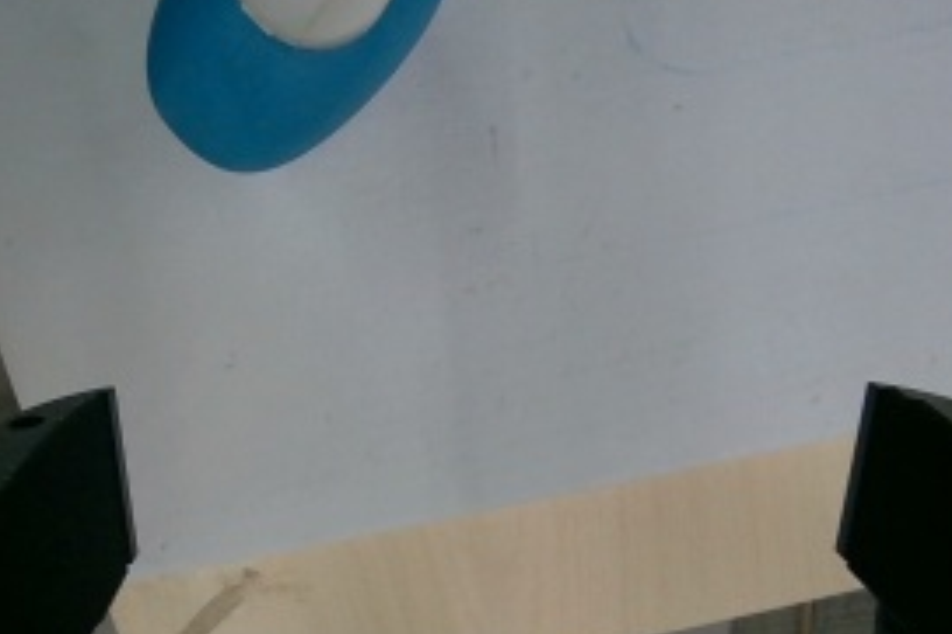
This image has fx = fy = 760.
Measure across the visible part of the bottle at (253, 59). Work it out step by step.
Real span: about 5.7 cm
Opposite edges: (148, 59), (404, 59)
Apparent span = 404 - 148 = 256 px
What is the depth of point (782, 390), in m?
0.392
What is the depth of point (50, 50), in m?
0.312
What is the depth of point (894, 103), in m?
0.353
